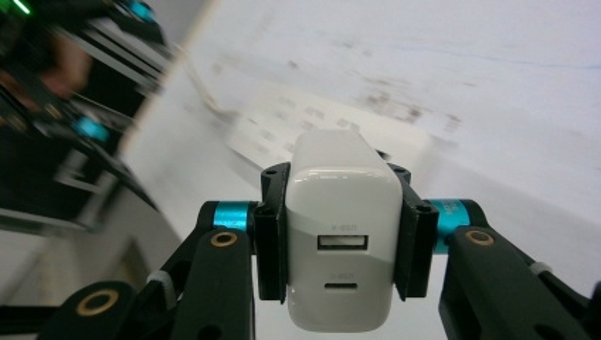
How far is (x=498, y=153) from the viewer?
211 mm

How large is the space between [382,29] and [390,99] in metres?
0.090

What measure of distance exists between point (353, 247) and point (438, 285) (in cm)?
15.3

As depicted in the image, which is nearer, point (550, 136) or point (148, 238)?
point (550, 136)

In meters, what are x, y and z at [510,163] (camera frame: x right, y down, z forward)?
(0.141, -0.004, 0.205)

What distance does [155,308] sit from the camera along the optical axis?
6.3cm

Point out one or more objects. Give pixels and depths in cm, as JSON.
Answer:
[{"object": "charger", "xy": [343, 240], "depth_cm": 8.1}]

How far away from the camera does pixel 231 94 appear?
1.429 ft

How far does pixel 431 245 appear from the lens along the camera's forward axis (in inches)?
3.01

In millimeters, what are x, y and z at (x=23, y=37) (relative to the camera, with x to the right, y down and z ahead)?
(-198, -95, 220)

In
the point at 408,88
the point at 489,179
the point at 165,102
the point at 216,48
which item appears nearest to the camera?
the point at 489,179

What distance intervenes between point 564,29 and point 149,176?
0.514 m

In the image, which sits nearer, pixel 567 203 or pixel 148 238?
pixel 567 203

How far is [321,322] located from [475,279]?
0.047 meters

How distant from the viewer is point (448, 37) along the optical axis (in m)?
0.268

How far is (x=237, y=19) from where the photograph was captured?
51.7 centimetres

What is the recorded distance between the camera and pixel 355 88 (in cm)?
30.7

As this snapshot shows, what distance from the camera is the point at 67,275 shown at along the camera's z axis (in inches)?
80.62
